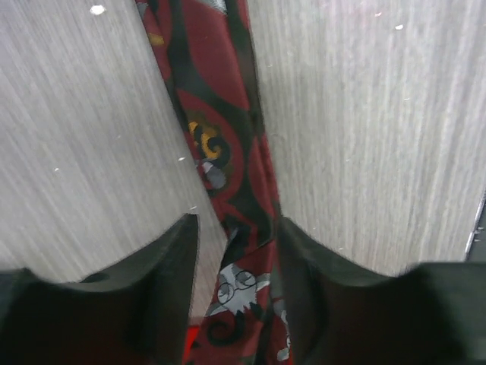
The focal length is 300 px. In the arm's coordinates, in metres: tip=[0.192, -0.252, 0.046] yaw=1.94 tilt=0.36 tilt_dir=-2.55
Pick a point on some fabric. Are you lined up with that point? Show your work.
Fabric: at (200, 38)
Spot straight below the gripper: (239, 203)
Gap right in the image ≈ -0.017 m
Gap up in the image ≈ 0.082 m
Image right, in the arm's axes = (cos(yaw), sin(yaw)) = (cos(1.94), sin(1.94)) = (-0.361, 0.933)
Image up, in the arm's axes = (-sin(yaw), cos(yaw)) = (-0.933, -0.361)
Move = gap right × image right + gap up × image up = -0.017 × (-0.361, 0.933) + 0.082 × (-0.933, -0.361) = (-0.070, -0.045) m
Goal = tip + move = (0.192, -0.252) + (-0.070, -0.045) = (0.122, -0.297) m
Distance to move = √((-0.070)² + (-0.045)²) = 0.083 m
Lined up (within 0.02 m)? 0.083 ≥ 0.02, so no
